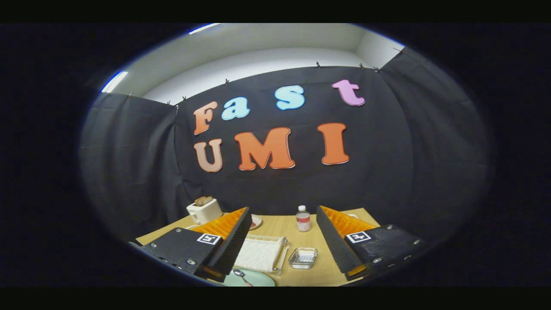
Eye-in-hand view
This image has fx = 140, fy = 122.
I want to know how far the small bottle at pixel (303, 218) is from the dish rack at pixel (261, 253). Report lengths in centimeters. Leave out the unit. 24.9
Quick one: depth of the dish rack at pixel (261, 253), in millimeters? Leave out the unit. 454
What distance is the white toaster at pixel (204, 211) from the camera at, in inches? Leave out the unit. 25.9
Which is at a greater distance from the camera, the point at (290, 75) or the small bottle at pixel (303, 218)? point at (290, 75)
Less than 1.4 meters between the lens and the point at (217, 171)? yes
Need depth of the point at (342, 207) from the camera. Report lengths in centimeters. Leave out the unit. 73.0
